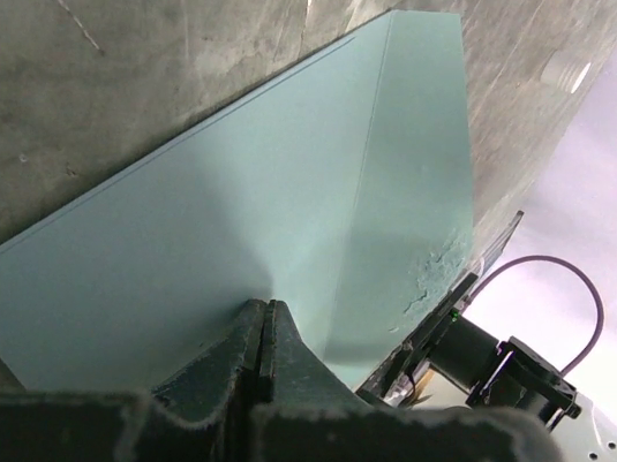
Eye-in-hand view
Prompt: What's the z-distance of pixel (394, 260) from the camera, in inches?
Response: 8 in

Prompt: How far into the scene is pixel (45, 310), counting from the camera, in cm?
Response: 8 cm

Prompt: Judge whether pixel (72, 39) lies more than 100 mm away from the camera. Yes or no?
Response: no

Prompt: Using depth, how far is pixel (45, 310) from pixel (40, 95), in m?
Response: 0.04 m

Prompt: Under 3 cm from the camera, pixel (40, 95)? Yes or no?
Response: no

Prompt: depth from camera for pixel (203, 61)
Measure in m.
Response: 0.08 m

